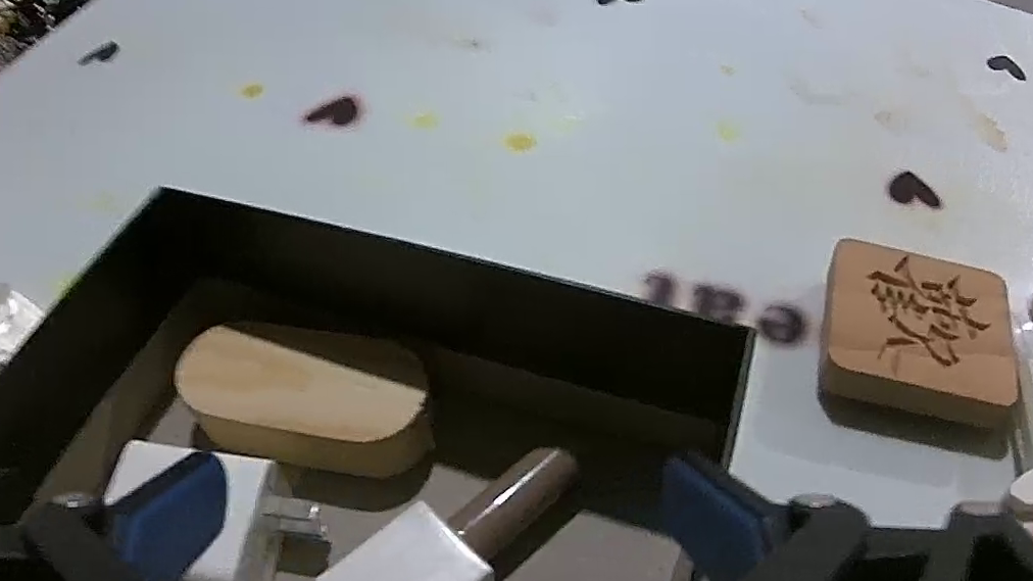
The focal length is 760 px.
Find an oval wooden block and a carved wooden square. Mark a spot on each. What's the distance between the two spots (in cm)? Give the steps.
Oval wooden block: at (304, 402), depth ≈ 23.1 cm
Carved wooden square: at (917, 346), depth ≈ 22.5 cm
Gap in the image plane ≈ 20.6 cm
Depth gap = 23.1 - 22.5 = 0.6 cm
Straight-line distance = √(gap in the image plane² + depth gap²) = √(20.6² + 0.6²) = 20.6 cm
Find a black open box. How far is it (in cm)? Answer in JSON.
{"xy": [457, 270], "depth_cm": 21.2}
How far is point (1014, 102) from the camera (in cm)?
34.3
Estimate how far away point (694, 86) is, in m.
0.373
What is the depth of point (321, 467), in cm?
23.5
